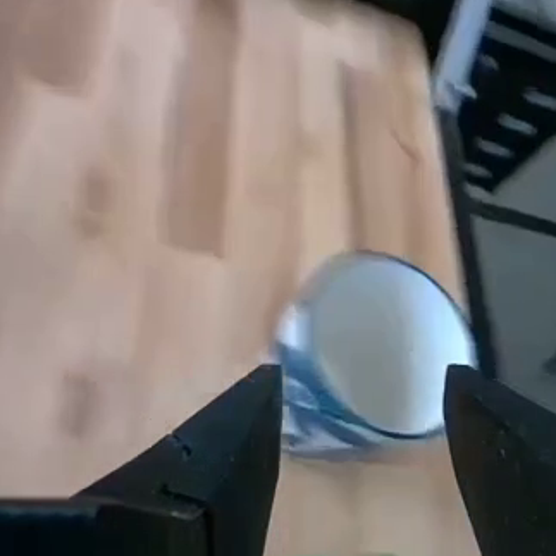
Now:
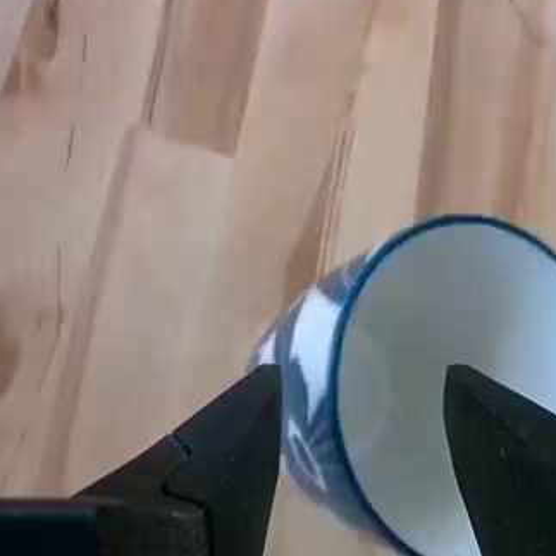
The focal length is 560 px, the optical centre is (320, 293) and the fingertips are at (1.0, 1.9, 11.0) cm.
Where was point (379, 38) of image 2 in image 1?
[306, 168]
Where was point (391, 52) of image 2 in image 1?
[316, 176]
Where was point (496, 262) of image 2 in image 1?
[403, 293]
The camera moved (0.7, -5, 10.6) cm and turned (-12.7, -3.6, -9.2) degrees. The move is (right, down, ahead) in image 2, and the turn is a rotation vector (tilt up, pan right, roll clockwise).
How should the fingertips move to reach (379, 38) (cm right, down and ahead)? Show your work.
Same point in image 1: (306, 168)
Lens distortion: small
Without the rotation = (306, 168) rotated by (12.7, 3.6, 9.2) degrees = (374, 31)
Shift in y = 31 − 38 = -7 px, too small to triangulate
Estimated depth ≈ 27.3 cm
Right of the camera = (x − centre x) × depth / focal length = (379 − 320) × 27.3 / 560 = 2.9 cm
Down from the camera = (y − centre y) × depth / focal length = (38 − 293) × 27.3 / 560 = -12.4 cm
From the fingertips = (right, down, depth) − fingertips = (2.9, -12.4, 27.3) − (1.0, 1.9, 11.0) = (1.9, -14.3, 16.3) cm
Between the fingers? no
